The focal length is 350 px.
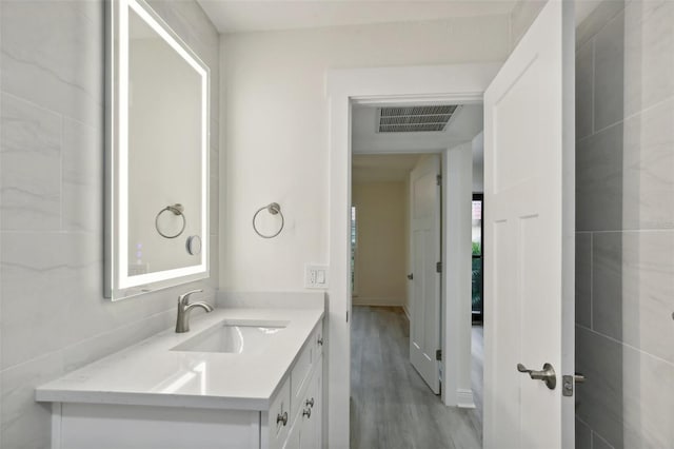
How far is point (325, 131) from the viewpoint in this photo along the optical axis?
1.78 meters

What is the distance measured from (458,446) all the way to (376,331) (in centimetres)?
265

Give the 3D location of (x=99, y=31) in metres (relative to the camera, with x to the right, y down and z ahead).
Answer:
(-0.73, -0.60, 1.07)

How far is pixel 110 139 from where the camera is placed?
3.55ft

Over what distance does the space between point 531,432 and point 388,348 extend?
3003 millimetres

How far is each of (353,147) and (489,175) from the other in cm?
140

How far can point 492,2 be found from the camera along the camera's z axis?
1.60 meters

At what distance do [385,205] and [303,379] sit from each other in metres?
5.43

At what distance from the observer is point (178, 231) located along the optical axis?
57.8 inches

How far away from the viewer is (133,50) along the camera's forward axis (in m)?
1.18

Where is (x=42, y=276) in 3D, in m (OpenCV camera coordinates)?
(-0.74, 0.13, 0.87)

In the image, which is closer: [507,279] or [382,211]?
[507,279]

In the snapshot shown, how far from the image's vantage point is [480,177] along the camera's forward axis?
5586 mm

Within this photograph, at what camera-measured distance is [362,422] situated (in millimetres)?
2361

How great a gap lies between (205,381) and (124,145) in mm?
791

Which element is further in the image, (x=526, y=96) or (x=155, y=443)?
(x=526, y=96)

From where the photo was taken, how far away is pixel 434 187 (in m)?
2.92

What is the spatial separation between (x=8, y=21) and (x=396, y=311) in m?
5.95

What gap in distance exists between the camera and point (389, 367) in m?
3.41

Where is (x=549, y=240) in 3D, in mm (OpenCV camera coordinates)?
(610, 47, 997)

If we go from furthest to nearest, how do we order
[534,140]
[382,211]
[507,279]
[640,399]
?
[382,211] → [507,279] → [534,140] → [640,399]

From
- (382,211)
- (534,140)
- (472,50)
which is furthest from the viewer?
(382,211)

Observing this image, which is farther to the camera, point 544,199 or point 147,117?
point 147,117
